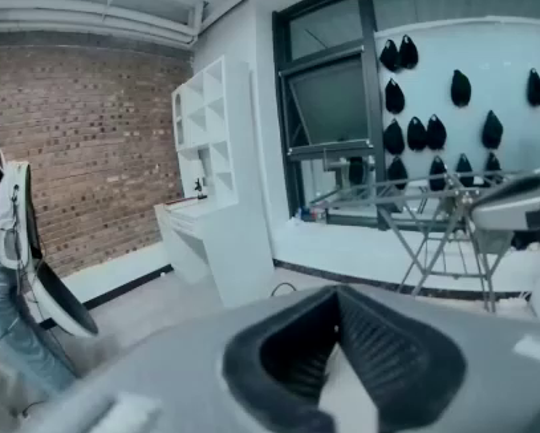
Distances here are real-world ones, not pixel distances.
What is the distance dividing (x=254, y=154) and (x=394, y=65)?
1317 millimetres

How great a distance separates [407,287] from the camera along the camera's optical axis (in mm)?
1181

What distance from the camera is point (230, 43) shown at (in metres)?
1.63

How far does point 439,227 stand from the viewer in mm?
1170

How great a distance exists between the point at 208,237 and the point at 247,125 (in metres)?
0.90

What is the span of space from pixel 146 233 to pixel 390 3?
10.474ft

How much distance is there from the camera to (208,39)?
184.8 centimetres

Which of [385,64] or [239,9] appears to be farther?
[239,9]

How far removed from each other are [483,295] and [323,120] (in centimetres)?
197.3

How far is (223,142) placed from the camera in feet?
5.19

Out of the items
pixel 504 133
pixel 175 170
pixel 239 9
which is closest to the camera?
pixel 504 133

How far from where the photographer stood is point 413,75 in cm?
97.4

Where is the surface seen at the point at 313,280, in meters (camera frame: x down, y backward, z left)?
(0.561, -1.691, -0.355)

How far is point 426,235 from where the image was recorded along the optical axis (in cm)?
93.4

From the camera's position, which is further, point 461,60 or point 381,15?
point 381,15

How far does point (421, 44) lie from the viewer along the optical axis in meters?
0.84

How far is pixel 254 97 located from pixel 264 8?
97.8 cm

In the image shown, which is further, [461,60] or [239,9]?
[239,9]

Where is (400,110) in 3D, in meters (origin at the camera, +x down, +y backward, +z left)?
(-0.772, -1.128, -0.922)

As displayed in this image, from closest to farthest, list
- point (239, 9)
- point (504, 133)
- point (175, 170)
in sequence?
point (504, 133)
point (239, 9)
point (175, 170)

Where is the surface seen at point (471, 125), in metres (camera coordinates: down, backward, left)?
(-0.592, -0.819, -1.330)

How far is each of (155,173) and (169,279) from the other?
1.11 metres

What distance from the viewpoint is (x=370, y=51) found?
1.03 metres
